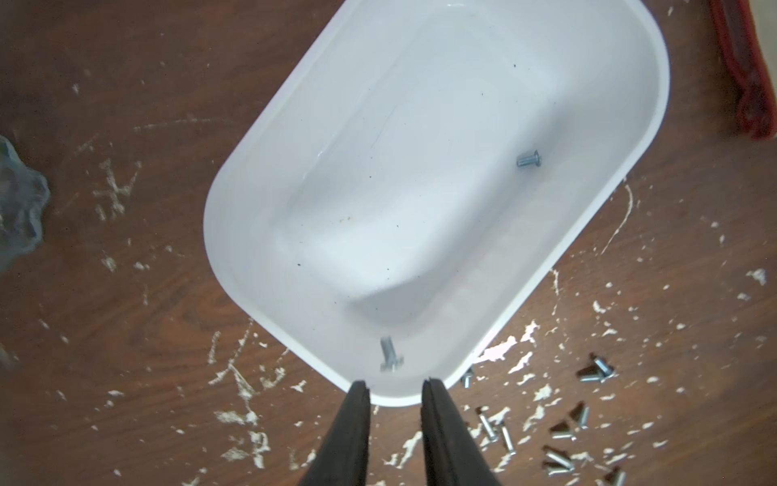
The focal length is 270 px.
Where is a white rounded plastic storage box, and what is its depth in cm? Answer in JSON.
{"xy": [381, 227], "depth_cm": 20.2}
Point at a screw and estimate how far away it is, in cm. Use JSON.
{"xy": [532, 159], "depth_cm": 20.0}
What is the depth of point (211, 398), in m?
0.211
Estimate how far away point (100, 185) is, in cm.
19.4
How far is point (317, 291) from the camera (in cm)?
19.7
